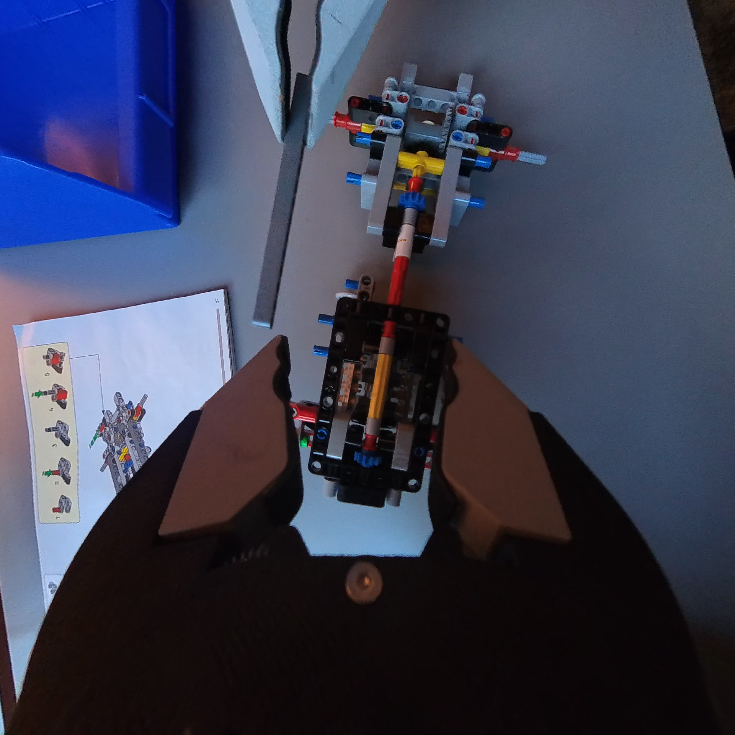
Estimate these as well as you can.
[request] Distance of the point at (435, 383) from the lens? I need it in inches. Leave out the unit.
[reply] 6.1
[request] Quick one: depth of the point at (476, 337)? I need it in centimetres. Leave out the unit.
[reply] 19.2
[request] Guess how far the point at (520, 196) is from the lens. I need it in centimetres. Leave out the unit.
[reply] 18.6
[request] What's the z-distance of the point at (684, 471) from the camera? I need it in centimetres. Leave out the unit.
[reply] 16.9
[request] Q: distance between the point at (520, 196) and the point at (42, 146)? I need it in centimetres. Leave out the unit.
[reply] 38.2
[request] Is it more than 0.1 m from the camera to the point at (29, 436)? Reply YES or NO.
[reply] YES
